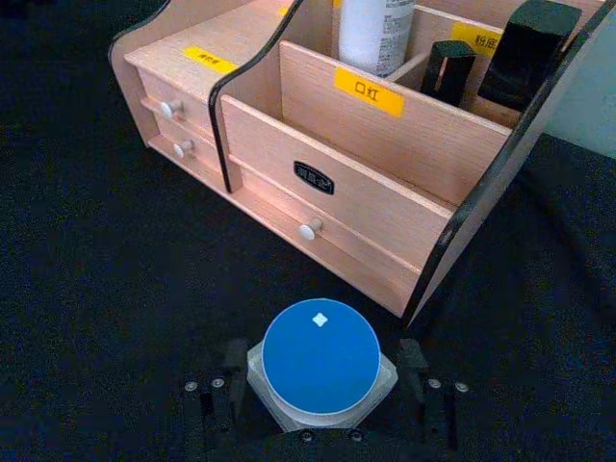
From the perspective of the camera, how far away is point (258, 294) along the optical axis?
0.823 ft

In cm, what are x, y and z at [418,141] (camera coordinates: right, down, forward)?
(6.8, -5.4, 22.8)

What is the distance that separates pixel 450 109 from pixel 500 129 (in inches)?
1.08

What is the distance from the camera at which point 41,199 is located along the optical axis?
0.998ft

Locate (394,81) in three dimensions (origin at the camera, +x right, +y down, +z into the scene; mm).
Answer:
(54, -92, 232)

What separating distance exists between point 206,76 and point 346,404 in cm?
23.0

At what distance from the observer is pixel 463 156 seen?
0.215m

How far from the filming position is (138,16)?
526 mm

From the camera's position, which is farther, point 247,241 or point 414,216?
point 247,241

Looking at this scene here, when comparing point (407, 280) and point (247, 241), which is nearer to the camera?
point (407, 280)

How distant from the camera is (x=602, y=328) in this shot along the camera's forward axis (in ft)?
0.753

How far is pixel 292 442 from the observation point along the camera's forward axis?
101 millimetres

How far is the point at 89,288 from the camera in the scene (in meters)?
0.254

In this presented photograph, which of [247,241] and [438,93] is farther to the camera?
[247,241]

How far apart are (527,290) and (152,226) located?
10.58 inches

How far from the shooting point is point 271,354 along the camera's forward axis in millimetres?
164

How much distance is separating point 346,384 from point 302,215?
13.3 centimetres

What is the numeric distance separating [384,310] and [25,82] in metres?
0.455

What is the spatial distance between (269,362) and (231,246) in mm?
127

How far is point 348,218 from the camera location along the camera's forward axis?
8.88 inches

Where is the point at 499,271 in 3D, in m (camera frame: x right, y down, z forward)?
(0.132, 0.028, 0.257)
